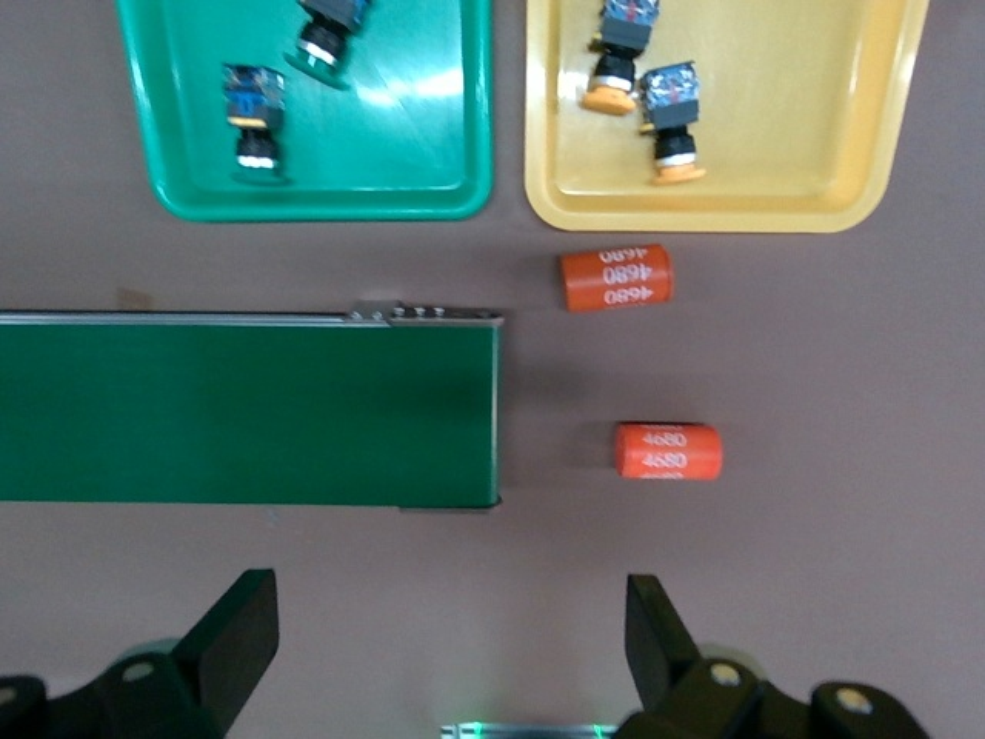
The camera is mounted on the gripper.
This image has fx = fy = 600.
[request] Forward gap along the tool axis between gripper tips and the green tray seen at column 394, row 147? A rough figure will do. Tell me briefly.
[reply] Still 31cm.
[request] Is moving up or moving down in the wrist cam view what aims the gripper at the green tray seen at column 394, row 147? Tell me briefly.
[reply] Needs to go up.
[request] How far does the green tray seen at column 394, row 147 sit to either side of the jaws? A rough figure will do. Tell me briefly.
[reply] 6cm to the left.
